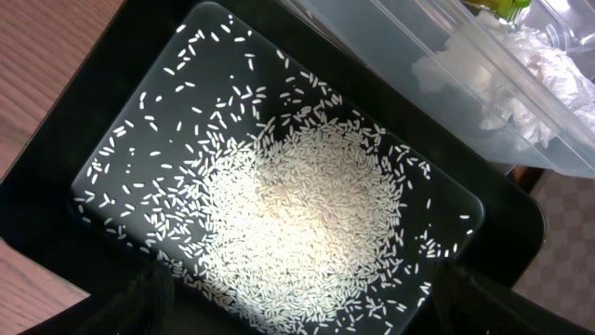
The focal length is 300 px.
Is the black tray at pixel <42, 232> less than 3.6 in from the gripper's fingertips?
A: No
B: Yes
A
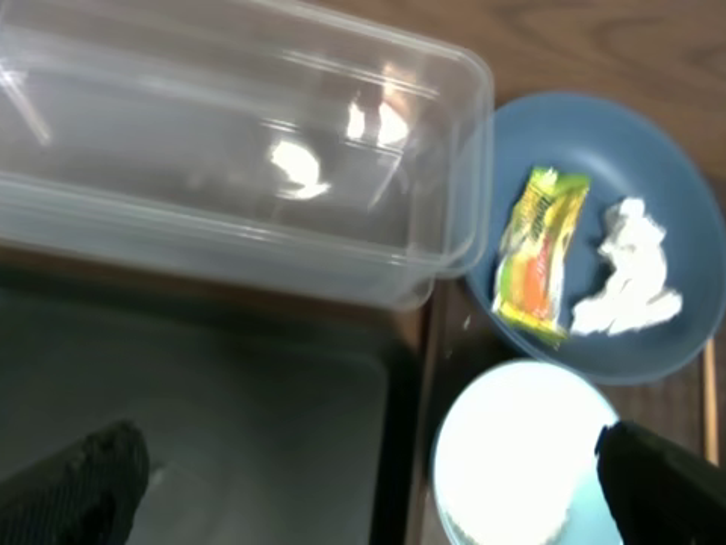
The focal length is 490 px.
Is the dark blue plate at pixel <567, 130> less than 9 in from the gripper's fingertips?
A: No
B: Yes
A
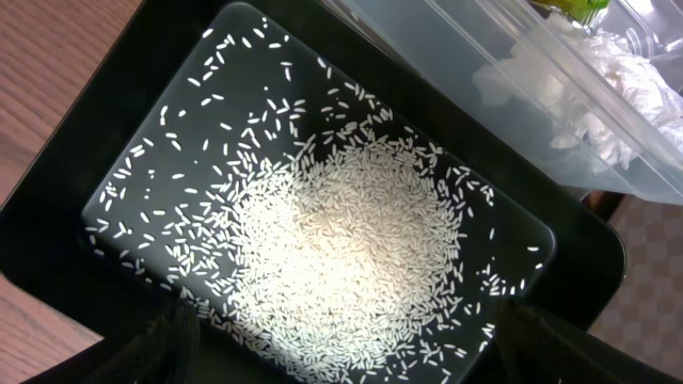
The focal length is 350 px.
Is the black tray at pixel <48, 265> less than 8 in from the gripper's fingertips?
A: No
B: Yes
B
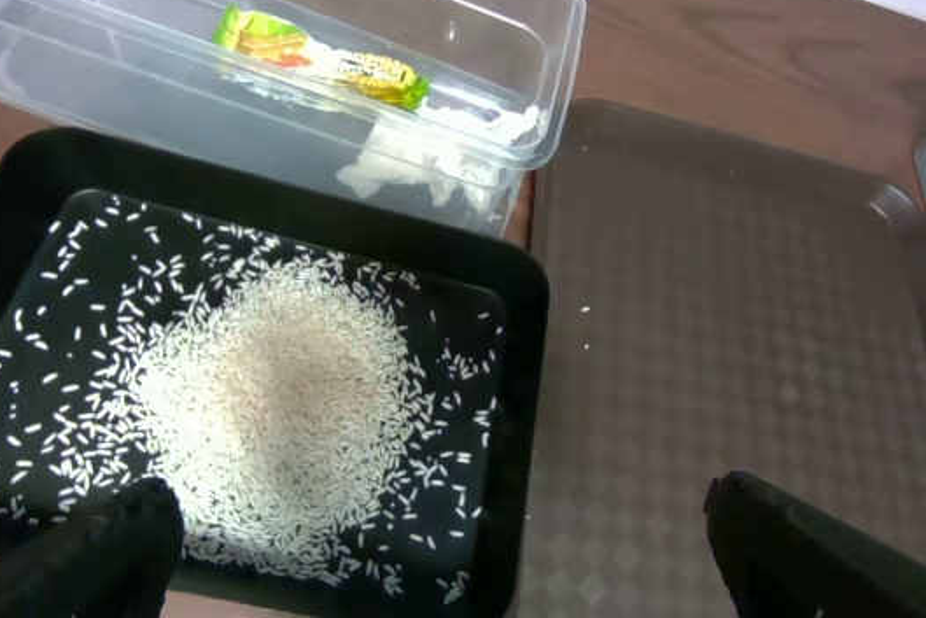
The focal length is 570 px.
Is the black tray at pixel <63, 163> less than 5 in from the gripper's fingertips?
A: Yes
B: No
B
